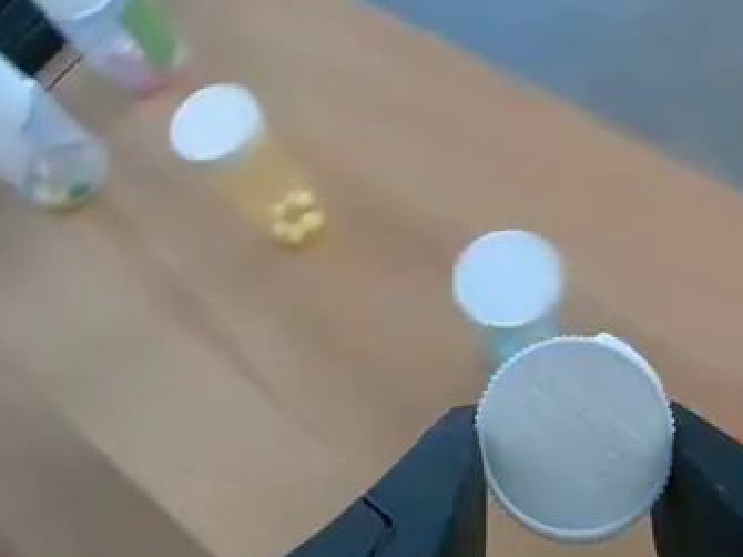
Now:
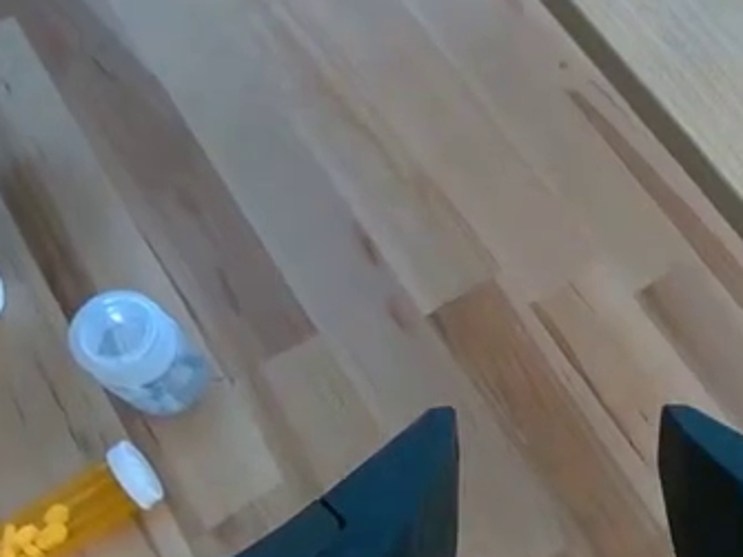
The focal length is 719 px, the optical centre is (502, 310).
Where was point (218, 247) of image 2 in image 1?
out of view
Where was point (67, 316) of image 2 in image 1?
out of view
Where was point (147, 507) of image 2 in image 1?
out of view
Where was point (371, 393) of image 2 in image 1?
out of view
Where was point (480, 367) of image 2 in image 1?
out of view
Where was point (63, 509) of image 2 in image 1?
out of view
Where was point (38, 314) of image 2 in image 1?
out of view
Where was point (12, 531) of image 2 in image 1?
out of view
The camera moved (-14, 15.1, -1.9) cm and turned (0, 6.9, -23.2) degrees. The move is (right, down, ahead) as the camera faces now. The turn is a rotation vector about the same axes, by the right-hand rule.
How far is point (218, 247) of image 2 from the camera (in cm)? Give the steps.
In image 1: out of view, so can't triangulate
Depth by eye ≈ 33.0 cm
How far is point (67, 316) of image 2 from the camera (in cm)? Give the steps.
In image 1: out of view, so can't triangulate
Depth by eye ≈ 30.8 cm
